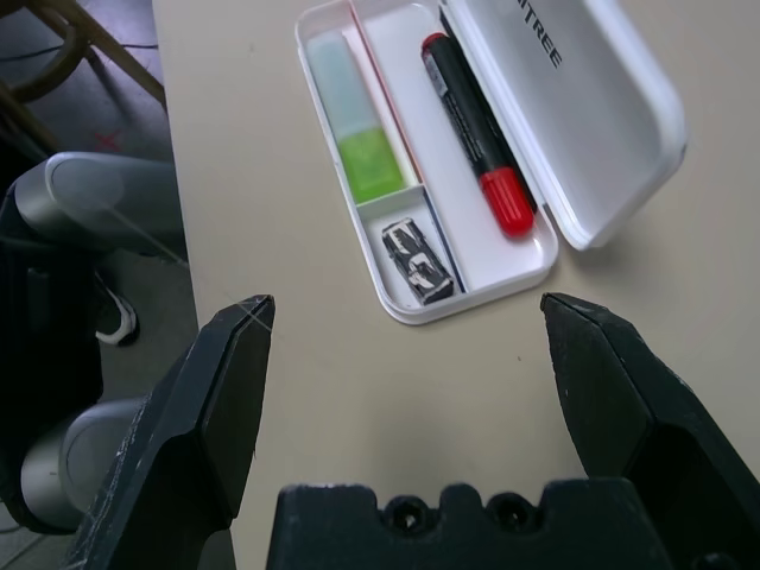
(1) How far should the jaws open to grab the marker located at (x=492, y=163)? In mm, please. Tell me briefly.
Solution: In reality, the marker located at (x=492, y=163) is 16 millimetres wide.
